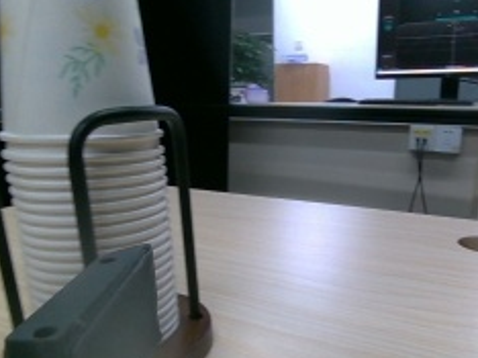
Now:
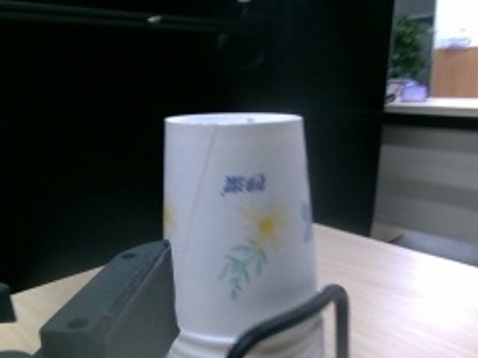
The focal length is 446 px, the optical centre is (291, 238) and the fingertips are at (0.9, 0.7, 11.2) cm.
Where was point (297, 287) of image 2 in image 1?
[134, 98]
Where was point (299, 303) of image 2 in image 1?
[137, 105]
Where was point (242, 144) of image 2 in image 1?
out of view
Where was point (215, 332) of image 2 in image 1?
[56, 130]
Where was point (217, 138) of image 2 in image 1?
out of view
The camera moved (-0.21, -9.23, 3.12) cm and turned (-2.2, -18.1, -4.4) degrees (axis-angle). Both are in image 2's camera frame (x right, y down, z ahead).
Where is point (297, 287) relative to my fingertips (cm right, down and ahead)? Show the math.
In image 1: (134, 98)
Lens distortion: small
With the camera's turn undone = (134, 98) rotated by (2.2, 18.1, 4.4) degrees = (291, 81)
Disparity in y = 81 - 287 = -206 px
Pixels from centre = 81 - 238 = -157 px
Depth = (focal length * move down - pixels from centre * move ahead) / disparity = (446 * (-9.23) - (-157) * 3.12) / (-206) = (-4116.58 - (-489.84)) / (-206) = -3626.74 / (-206) = 17.6 cm
Right of the camera = (x - centre x) * depth / focal length = (297 - 291) * 17.6 / 446 = 0.2 cm
Down from the camera = (y - centre y) * depth / focal length = (287 - 238) * 17.6 / 446 = 1.9 cm
Offset = (right, down, depth) - fingertips = (0.2, 1.9, 17.6) - (0.9, 0.7, 11.2) = (-0.7, 1.2, 6.4) cm
Is that point where the fingertips would close? no
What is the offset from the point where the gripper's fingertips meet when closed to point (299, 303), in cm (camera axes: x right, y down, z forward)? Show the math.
In image 1: (137, 105)
Lens distortion: small
With the camera's turn undone = (137, 105) rotated by (2.2, 18.1, 4.4) degrees = (293, 88)
Disparity in y = 88 - 303 = -215 px
Pixels from centre = 88 - 238 = -150 px
Depth = (focal length * move down - pixels from centre * move ahead) / disparity = (446 * (-9.23) - (-150) * 3.12) / (-215) = (-4116.58 - (-468)) / (-215) = -3648.58 / (-215) = 17.0 cm
Right of the camera = (x - centre x) * depth / focal length = (299 - 291) * 17.0 / 446 = 0.3 cm
Down from the camera = (y - centre y) * depth / focal length = (303 - 238) * 17.0 / 446 = 2.5 cm
Offset = (right, down, depth) - fingertips = (0.3, 2.5, 17.0) - (0.9, 0.7, 11.2) = (-0.6, 1.8, 5.8) cm
Is that point where the fingertips would close? no
